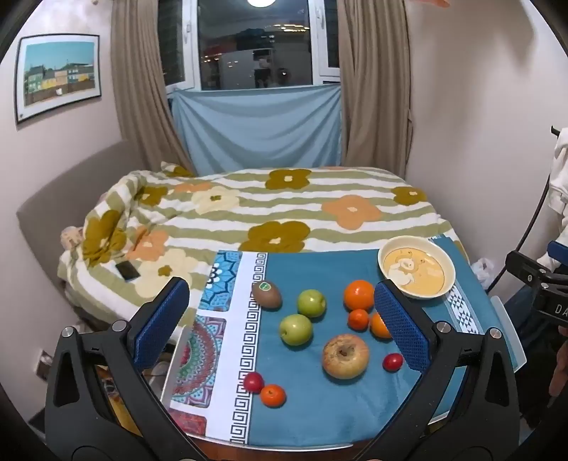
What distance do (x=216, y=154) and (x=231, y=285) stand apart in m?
1.429

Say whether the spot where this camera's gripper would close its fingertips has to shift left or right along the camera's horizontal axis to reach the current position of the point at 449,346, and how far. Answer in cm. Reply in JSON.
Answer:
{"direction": "right", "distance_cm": 5.8}

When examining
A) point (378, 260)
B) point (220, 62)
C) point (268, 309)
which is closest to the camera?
point (268, 309)

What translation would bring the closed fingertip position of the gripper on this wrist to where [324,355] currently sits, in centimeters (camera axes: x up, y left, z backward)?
(-16.7, -6.2, -13.6)

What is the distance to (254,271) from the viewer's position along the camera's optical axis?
1.588ft

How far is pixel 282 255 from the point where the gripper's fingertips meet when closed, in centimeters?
40.4

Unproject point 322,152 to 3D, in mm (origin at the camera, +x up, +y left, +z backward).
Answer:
(515, -319, -1681)

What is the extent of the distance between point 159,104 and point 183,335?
1.607m

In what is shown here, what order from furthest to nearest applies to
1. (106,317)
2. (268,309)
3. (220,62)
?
(220,62) → (106,317) → (268,309)

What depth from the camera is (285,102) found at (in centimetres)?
147.1

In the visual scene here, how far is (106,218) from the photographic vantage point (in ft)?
2.521

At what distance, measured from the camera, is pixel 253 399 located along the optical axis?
242mm

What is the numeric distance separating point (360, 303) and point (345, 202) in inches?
30.60

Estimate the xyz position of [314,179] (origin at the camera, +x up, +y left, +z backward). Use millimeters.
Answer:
(225, -193, -1282)

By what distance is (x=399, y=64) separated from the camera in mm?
1115

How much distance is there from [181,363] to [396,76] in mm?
1843

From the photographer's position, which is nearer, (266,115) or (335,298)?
(335,298)

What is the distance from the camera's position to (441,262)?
429 millimetres

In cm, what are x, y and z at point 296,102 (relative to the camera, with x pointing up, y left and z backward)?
(85.2, -10.4, -147.0)

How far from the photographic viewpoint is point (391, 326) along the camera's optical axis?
8.7 centimetres

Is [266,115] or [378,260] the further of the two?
[266,115]

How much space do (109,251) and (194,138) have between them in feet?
3.715

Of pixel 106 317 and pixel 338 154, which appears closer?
pixel 106 317

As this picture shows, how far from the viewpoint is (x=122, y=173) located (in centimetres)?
123.2

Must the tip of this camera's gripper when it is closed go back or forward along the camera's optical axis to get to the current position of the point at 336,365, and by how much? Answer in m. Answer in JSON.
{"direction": "forward", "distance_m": 0.115}

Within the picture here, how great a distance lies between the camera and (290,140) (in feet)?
5.331

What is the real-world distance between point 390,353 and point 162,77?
1892 millimetres
